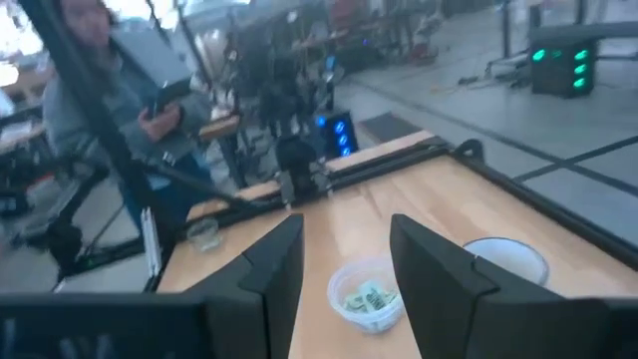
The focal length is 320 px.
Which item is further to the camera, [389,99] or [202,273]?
[389,99]

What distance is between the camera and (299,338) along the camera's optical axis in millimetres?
453

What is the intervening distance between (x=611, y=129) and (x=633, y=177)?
2.215 feet

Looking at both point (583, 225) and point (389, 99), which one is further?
point (389, 99)

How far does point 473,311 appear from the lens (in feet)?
0.198

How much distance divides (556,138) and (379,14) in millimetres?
3104

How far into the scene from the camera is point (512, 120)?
286.2 centimetres

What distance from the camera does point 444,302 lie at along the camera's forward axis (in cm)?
7.1

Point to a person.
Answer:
(128, 98)

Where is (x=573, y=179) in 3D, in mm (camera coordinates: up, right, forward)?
(10, 1553, 1949)

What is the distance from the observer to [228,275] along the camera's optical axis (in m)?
0.065

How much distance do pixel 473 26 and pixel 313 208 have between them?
5045 mm

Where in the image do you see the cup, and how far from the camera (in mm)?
[371,292], 479 mm

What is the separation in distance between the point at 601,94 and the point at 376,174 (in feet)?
10.496

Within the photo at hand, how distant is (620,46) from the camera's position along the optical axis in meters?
2.849

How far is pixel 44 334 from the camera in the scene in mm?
34

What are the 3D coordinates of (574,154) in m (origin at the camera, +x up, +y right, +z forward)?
(0.179, 1.730, 2.161)

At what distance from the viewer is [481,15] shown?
15.045 ft

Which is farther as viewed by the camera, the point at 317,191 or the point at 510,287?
the point at 317,191
